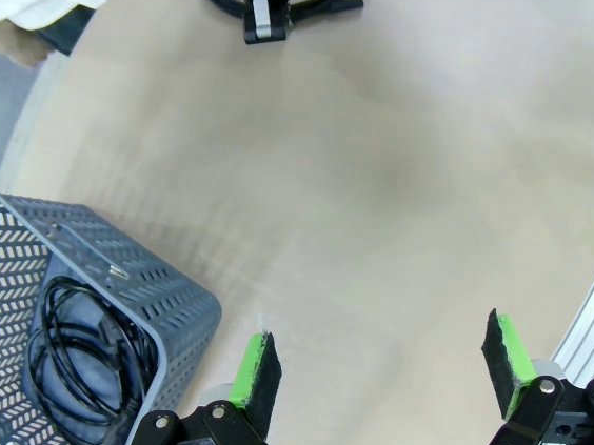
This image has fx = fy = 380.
How far is the spot at (374, 316) from where the picture was taken? (in cm) Roughly is fine. Write numbers in words. -> thirty-one centimetres
Tell me the distance from the viewpoint to the spot at (423, 362). (in cm) Roughly is fine. Write numbers in words. -> thirty-one centimetres
Estimate depth: the spot at (399, 424). (in cm) Roughly is fine. Write numbers in words. -> thirty-one centimetres
Give me the depth of the spot at (435, 168). (in cm) Roughly is fine. Write numbers in words. -> thirty centimetres
Please report the distance between the lens and the spot at (119, 367). (in cm) Roughly is fine. Write numbers in words. -> thirty-three centimetres
Depth estimate for the spot at (237, 351), please. (in cm) Roughly is fine. Write numbers in words. -> thirty-three centimetres
Estimate the distance from the camera to the spot at (105, 204). (in cm) Roughly is fine. Write numbers in words. -> thirty-five centimetres
